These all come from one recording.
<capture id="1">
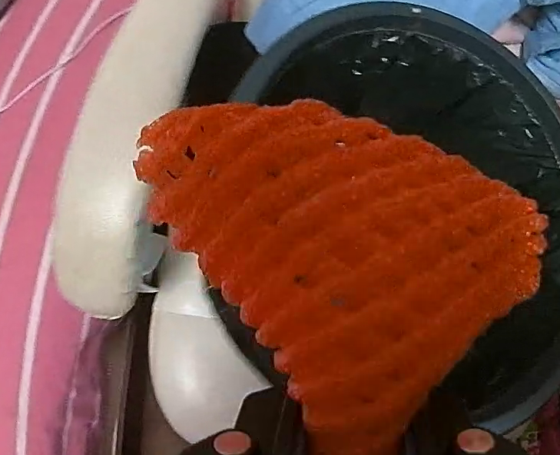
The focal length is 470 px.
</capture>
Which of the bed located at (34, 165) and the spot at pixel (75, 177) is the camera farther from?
bed located at (34, 165)
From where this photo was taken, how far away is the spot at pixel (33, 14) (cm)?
53.0
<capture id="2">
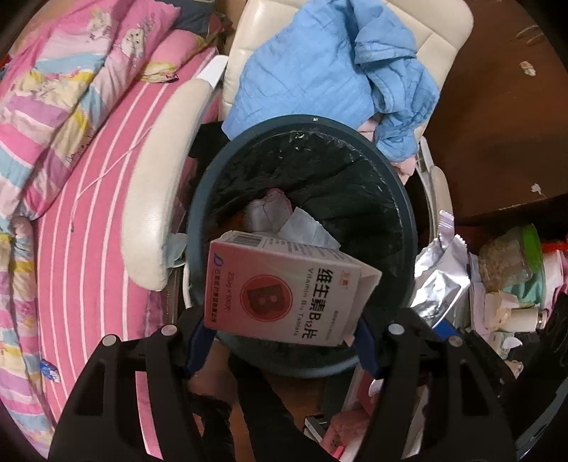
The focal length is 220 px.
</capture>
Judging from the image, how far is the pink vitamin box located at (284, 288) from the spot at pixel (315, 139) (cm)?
19.8
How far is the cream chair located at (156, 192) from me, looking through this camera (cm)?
23.2
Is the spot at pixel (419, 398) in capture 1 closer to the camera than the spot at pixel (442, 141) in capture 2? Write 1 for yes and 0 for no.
1
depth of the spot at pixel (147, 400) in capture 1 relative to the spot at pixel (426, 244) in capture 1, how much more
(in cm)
81.6
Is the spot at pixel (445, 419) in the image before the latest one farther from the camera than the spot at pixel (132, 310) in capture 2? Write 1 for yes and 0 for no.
0
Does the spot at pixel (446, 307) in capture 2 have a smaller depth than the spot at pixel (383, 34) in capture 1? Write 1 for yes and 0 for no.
1
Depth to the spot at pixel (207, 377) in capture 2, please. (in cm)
79.6
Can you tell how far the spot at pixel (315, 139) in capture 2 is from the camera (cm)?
22.7
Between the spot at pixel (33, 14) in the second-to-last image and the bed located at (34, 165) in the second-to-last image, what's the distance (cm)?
22.3
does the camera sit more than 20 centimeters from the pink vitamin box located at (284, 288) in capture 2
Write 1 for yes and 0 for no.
0
